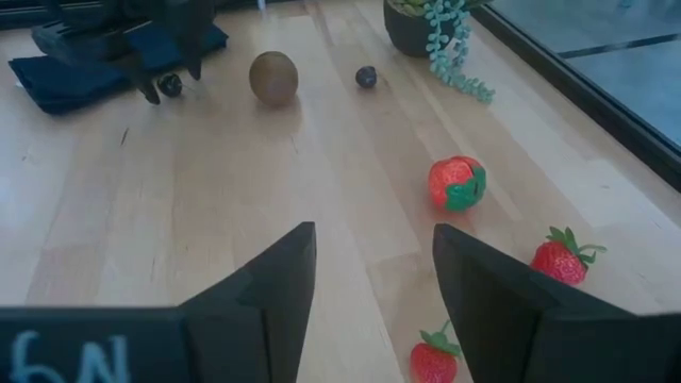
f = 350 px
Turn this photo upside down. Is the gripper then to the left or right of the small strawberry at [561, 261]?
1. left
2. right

2.

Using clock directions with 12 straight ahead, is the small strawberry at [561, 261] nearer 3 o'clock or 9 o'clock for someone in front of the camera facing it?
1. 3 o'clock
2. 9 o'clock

2.

